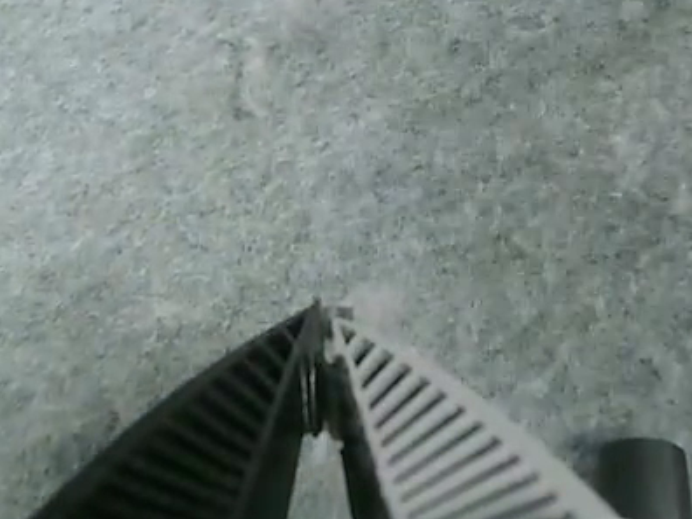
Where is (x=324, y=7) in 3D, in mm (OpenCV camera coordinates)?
(-8, -97, 298)

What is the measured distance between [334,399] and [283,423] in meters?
0.013

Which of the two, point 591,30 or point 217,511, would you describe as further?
point 591,30

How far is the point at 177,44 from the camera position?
0.310 meters

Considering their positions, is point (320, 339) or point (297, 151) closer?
point (320, 339)

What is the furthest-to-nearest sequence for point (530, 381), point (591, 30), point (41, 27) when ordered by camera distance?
point (41, 27) > point (591, 30) > point (530, 381)

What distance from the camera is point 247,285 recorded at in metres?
0.235

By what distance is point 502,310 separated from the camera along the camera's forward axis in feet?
0.680

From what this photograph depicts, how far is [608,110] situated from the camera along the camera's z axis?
0.233m

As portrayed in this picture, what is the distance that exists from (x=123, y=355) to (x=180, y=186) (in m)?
0.062

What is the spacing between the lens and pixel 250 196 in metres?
0.254

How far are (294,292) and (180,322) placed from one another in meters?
0.035

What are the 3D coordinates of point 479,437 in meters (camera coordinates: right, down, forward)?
(0.016, 0.022, 0.098)

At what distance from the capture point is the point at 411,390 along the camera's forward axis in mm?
110

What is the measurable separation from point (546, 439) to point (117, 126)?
0.191m

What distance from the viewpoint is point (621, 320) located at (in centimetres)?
19.7

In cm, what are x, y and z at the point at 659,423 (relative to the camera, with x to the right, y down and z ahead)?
(7.1, 3.7, 18.1)

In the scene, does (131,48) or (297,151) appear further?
(131,48)

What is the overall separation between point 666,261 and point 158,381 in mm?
141

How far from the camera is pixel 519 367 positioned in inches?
7.77

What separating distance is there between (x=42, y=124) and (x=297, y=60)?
103 mm

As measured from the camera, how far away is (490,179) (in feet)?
0.760

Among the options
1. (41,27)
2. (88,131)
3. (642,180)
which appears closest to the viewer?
(642,180)
